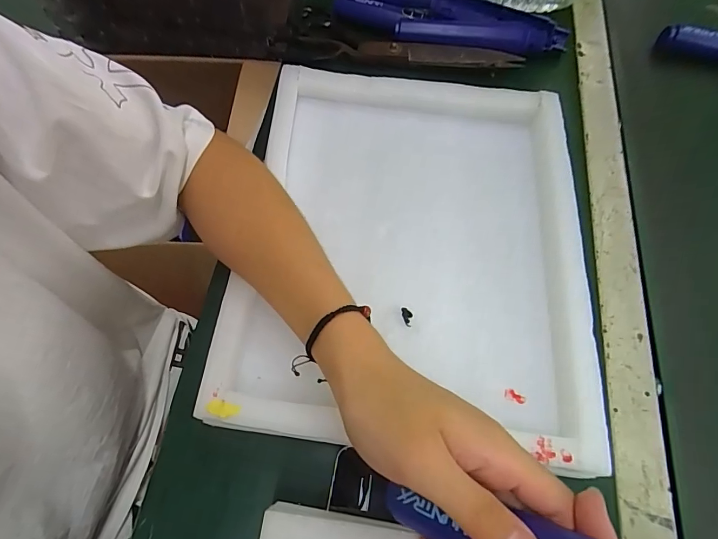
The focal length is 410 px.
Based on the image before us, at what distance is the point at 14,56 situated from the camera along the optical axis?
0.223 m

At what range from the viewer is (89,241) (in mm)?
320

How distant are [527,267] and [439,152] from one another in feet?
0.477

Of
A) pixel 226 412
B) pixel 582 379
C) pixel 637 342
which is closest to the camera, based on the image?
pixel 226 412

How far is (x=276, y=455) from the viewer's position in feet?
1.015

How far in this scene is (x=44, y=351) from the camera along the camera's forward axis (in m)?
0.285

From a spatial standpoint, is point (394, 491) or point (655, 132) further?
point (655, 132)

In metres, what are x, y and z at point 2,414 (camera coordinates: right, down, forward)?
(-0.251, 0.102, 0.269)

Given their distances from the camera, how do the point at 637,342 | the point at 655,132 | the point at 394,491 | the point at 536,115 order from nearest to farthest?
the point at 394,491
the point at 637,342
the point at 536,115
the point at 655,132

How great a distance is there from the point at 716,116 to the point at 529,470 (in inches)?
24.14

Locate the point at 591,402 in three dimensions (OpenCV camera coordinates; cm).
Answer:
(16.5, 9.6, 30.1)

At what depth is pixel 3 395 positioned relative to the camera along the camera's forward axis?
26.7 cm

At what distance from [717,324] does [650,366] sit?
0.427m

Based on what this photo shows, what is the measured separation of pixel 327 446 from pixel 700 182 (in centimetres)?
64.5

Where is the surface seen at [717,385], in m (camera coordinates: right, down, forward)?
(0.552, 0.181, 0.662)

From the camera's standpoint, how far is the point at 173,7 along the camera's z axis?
811mm

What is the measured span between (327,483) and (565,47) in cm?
55.3

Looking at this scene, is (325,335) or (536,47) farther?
(536,47)

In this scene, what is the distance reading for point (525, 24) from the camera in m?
0.502

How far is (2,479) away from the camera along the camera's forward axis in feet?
0.925

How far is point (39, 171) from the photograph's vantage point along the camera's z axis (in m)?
0.241

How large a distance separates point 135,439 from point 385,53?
0.525 meters

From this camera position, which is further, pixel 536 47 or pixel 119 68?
pixel 536 47
